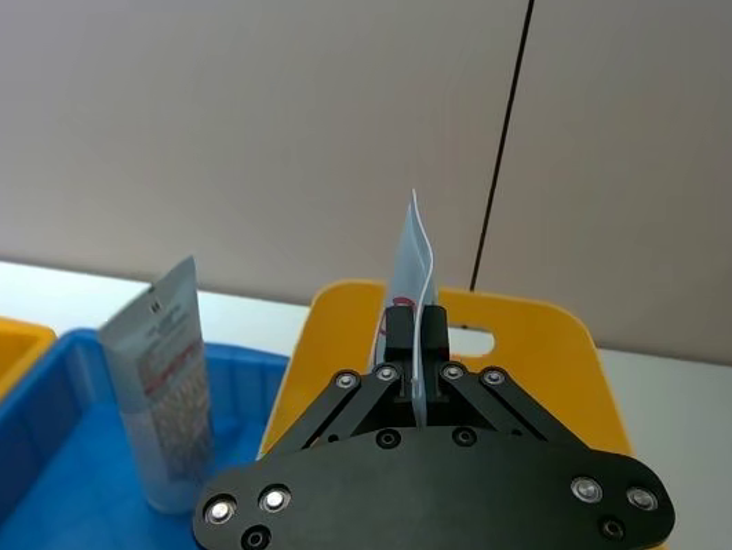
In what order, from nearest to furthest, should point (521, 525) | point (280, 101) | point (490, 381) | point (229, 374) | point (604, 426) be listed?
1. point (521, 525)
2. point (490, 381)
3. point (604, 426)
4. point (229, 374)
5. point (280, 101)

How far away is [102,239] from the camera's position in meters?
0.552

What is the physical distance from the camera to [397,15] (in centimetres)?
39.7

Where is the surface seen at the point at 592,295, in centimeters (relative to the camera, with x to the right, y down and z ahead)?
(22.3, 2.0, 52.3)

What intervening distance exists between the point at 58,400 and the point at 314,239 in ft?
0.801

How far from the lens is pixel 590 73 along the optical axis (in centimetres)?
40.3

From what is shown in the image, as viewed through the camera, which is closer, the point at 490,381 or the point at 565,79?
the point at 490,381

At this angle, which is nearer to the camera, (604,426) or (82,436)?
(604,426)

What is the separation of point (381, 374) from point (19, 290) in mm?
518

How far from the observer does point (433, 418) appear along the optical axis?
151 mm

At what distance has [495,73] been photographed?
41.3 centimetres

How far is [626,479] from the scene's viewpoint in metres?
0.106

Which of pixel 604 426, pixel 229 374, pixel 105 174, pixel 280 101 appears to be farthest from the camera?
pixel 105 174

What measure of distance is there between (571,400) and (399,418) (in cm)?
26.8

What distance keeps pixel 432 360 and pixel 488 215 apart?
1.146 feet

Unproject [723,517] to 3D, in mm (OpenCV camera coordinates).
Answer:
(272, 185, 402)

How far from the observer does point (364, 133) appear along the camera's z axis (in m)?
0.455

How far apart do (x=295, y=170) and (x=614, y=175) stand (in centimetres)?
27.7

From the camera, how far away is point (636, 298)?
20.45 inches

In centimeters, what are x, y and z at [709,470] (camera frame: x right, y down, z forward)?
(28.4, 16.2, 43.5)

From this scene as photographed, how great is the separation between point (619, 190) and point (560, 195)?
5.1 cm

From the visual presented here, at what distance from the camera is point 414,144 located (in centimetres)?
45.6

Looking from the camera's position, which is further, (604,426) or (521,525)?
(604,426)
